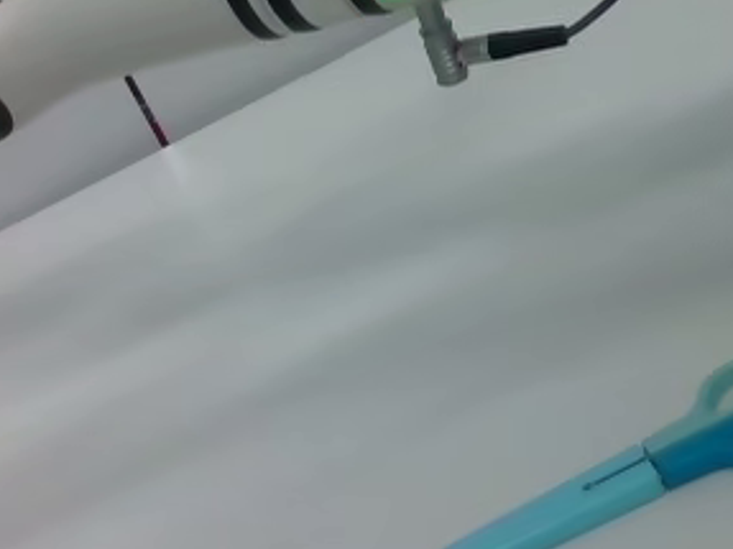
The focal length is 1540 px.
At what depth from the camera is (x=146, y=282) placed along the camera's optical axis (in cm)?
71.4

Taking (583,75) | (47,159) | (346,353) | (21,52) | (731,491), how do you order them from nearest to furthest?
(731,491)
(21,52)
(346,353)
(583,75)
(47,159)

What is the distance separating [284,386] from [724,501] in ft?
0.671

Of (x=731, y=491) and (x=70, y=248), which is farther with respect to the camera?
(x=70, y=248)

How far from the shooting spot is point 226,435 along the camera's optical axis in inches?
22.13

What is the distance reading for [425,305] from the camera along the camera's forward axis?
584mm

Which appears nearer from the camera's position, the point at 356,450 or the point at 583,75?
the point at 356,450

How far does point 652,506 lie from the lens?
42.5cm

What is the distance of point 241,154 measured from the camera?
0.808 metres

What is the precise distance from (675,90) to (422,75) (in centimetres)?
18.0

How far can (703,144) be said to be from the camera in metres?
0.603

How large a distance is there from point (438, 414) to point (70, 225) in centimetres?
36.0

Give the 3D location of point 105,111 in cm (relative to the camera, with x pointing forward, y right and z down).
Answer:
(85.7, -14.0, -8.9)

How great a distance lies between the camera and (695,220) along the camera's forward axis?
0.553m

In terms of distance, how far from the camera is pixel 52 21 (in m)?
0.484

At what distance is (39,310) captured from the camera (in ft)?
2.412

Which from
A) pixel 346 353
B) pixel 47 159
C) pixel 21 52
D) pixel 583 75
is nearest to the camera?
pixel 21 52

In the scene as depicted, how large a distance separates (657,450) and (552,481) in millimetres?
37

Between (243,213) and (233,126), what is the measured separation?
0.128 m

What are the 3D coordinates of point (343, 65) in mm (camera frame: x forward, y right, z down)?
(869, -13, -118)

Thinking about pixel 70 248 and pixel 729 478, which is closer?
pixel 729 478

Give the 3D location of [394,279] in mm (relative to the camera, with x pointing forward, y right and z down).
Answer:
(613, 11, 2)

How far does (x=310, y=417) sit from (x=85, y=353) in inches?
6.30
